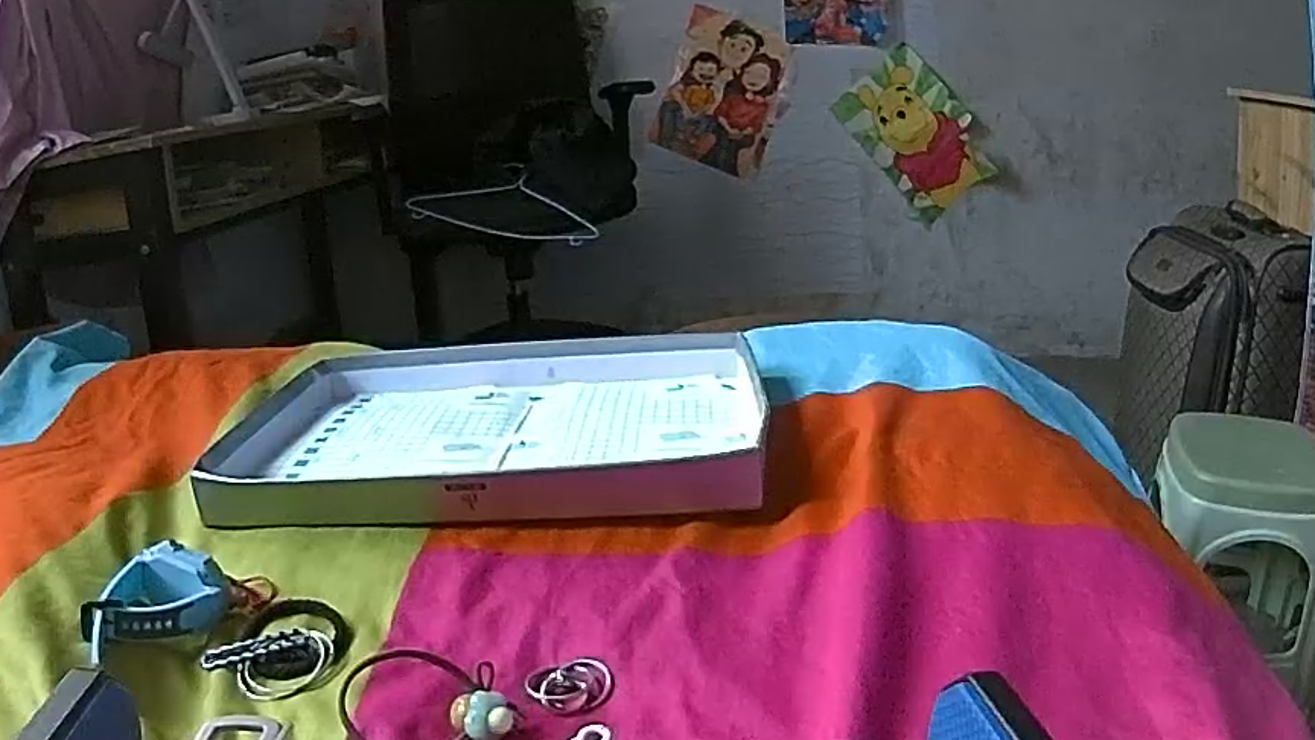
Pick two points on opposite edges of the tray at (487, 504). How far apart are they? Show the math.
Actual size ≈ 37.6 cm
Edge pixels: (215, 445), (765, 422)
Size in the image = √((765 - 215)² + (445 - 422)²) = 550 px
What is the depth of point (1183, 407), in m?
1.101
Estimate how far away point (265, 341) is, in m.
2.320
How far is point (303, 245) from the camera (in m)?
2.471
